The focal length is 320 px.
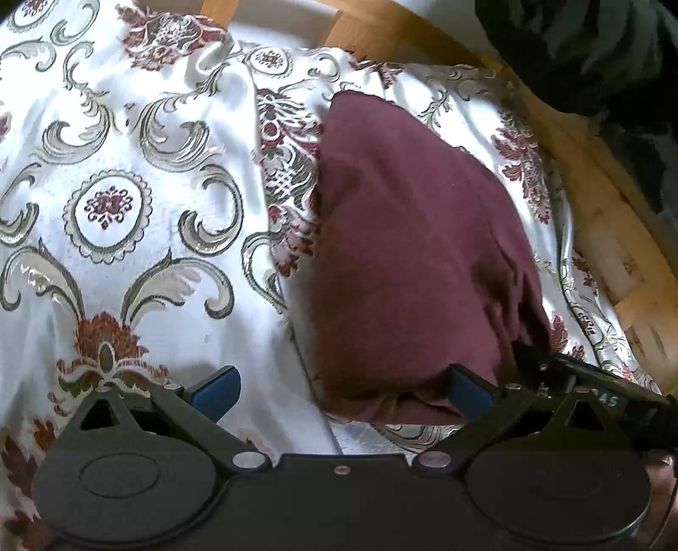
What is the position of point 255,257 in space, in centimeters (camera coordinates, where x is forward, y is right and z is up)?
(19.7, -5.7, 2.2)

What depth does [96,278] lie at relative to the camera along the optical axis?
13.5cm

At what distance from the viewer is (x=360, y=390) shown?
163mm

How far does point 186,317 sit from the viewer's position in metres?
0.16

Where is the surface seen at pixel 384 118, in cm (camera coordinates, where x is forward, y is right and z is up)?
(27.5, 4.0, 17.1)

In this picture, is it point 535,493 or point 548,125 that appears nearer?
point 535,493

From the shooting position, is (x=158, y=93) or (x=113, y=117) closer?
(x=113, y=117)

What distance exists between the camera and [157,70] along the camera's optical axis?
219mm

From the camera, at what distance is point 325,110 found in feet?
0.90

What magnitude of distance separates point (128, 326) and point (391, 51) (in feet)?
1.67

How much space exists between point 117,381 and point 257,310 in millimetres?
92

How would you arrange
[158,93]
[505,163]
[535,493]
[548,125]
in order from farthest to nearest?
[548,125], [505,163], [158,93], [535,493]

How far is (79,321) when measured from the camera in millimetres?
120

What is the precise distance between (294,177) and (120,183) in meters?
0.13

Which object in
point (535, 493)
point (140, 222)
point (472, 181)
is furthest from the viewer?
point (472, 181)

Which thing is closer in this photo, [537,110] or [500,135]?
[500,135]

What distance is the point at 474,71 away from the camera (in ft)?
1.19

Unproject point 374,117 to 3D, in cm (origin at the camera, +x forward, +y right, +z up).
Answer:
(27.2, 3.0, 17.0)

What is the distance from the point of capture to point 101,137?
0.17 m

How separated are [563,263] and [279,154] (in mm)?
376

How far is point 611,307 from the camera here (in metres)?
0.37

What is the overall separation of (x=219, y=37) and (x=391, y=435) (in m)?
0.43

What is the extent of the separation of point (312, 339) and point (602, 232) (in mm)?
504
